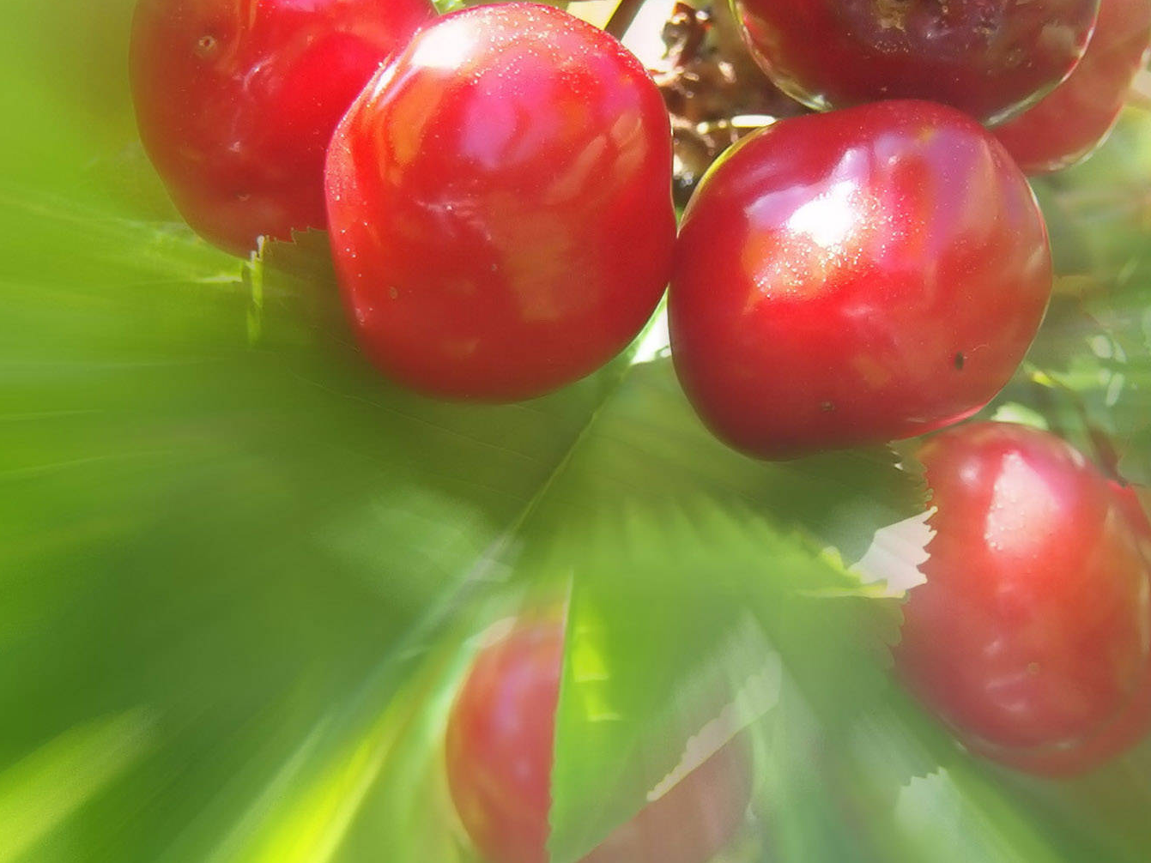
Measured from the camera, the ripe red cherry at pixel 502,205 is 8.8 cm away.
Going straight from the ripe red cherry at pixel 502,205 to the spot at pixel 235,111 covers 2.0 cm.
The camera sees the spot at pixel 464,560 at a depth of 9.1 cm.
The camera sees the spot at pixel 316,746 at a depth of 8.7 cm.
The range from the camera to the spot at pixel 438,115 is 8.8 cm.
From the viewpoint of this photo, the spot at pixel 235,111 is 9.6 cm away.
